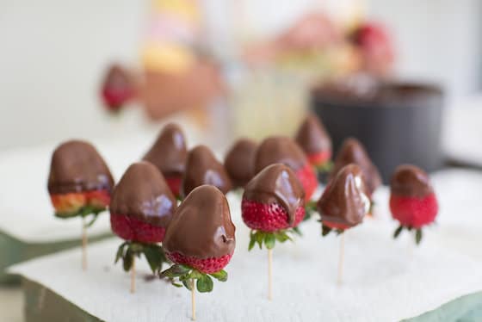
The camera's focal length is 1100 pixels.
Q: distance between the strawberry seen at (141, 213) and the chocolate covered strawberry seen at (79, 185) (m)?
Roughly 0.054 meters.
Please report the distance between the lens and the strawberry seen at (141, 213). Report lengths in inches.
Roughly 23.6 inches.
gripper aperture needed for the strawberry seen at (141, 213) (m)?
Roughly 0.034 meters.
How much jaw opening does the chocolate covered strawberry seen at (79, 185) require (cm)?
Roughly 3.7 centimeters.
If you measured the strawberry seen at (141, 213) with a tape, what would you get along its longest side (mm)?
Roughly 60 millimeters.
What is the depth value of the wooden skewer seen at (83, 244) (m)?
Roughly 0.655 meters.
